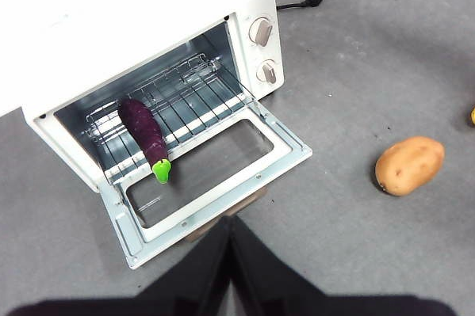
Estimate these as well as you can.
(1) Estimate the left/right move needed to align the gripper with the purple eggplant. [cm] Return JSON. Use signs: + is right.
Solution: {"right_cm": -13.5}
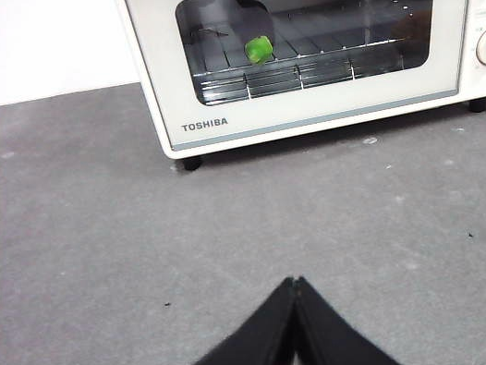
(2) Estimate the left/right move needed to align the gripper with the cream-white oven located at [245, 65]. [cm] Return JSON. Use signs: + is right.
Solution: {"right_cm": -4.5}
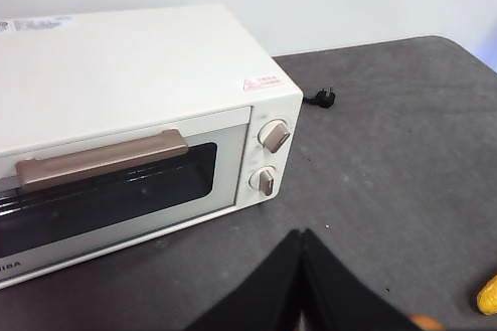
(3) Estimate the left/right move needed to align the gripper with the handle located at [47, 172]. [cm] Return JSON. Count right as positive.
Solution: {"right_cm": -20.0}
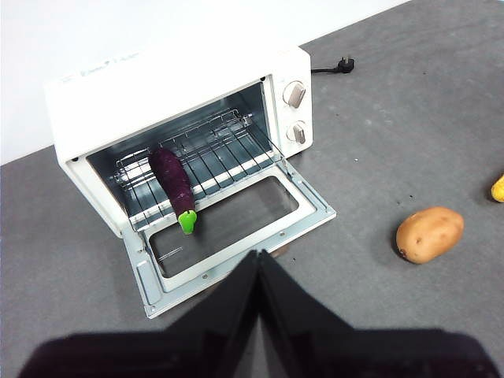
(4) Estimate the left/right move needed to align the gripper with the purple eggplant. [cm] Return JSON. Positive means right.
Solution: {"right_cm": -13.6}
